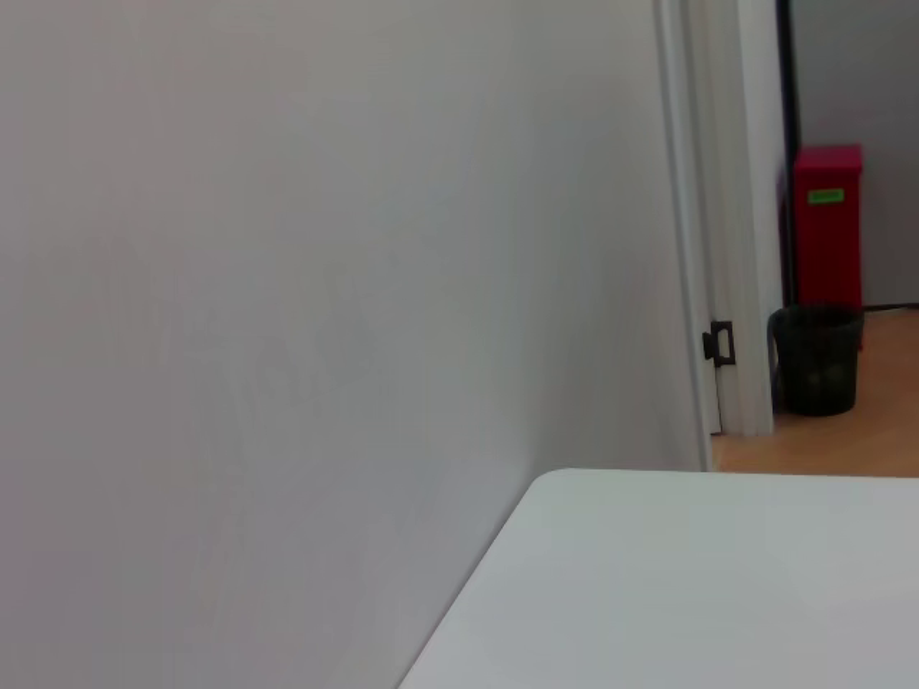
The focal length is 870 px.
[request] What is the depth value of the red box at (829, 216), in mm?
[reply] Roughly 2654 millimetres from the viewpoint.
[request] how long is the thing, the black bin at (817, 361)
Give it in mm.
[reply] Roughly 311 millimetres.
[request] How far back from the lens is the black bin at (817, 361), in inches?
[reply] The camera is 93.4 inches from the black bin at (817, 361).
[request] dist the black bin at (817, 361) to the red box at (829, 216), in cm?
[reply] My estimate is 53.8 centimetres.
